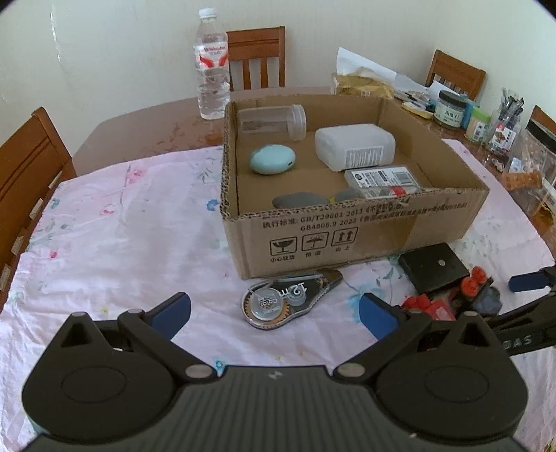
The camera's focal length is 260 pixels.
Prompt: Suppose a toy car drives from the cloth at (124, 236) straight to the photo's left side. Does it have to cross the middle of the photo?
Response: no

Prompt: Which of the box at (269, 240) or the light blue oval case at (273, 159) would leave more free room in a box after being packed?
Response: the light blue oval case

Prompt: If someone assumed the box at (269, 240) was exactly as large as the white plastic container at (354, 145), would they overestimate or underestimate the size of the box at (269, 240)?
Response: underestimate

